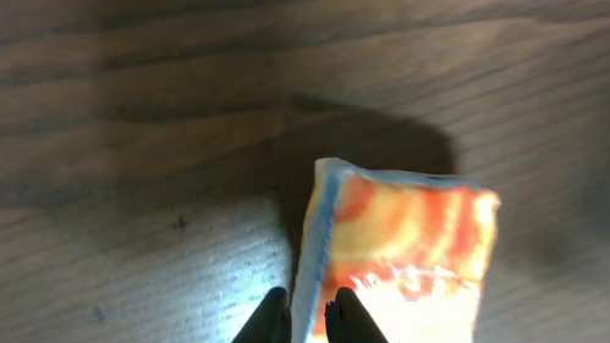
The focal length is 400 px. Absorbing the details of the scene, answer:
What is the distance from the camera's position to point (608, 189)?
0.14 m

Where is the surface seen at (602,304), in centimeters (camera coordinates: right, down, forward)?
(11.5, 5.2, 15.2)

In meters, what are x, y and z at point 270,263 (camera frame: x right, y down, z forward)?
(-0.011, 0.030, 0.129)

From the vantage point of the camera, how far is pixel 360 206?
0.325 feet

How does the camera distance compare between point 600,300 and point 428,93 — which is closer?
point 428,93

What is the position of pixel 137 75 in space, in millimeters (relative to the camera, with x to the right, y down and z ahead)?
(-49, -28, 115)

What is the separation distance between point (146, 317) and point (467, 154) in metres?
0.12

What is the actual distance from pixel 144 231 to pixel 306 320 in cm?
5.6

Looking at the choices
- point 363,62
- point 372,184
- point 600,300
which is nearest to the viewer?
point 372,184

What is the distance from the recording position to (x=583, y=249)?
0.483 ft

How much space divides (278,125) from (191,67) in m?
0.03

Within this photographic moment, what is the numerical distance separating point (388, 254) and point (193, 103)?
7.1 cm

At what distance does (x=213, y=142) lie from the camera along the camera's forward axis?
0.397 ft

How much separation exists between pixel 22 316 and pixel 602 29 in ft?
0.69

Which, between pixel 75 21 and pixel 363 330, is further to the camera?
pixel 75 21

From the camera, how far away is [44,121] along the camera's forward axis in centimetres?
11.3

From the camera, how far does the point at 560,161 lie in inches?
5.52

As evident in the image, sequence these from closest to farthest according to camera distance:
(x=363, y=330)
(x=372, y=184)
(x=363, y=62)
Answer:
1. (x=363, y=330)
2. (x=372, y=184)
3. (x=363, y=62)

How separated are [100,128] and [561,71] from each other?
151 millimetres

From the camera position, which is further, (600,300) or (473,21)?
(600,300)

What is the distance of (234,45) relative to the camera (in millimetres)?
118

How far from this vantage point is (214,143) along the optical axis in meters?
0.12

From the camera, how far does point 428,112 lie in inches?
5.12
